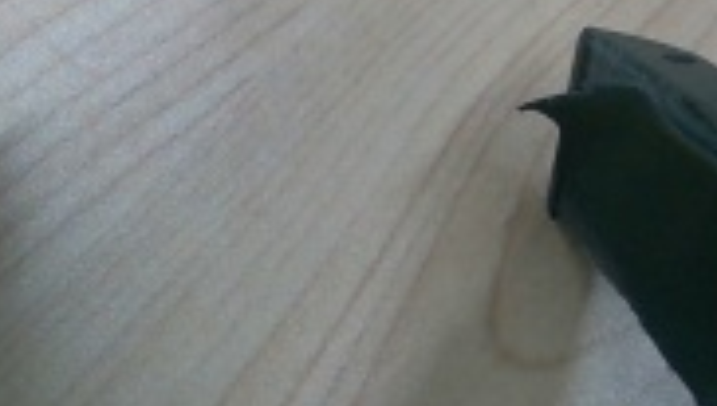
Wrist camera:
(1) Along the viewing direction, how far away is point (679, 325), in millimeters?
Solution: ~81 millimeters
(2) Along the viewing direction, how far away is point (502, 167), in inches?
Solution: ~4.4 inches
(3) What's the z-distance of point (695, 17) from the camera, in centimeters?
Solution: ~12.4 centimeters
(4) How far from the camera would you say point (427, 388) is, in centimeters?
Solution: ~10.2 centimeters
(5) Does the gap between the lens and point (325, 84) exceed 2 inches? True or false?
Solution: True
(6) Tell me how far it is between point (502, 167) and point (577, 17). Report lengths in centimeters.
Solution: ~2.5 centimeters
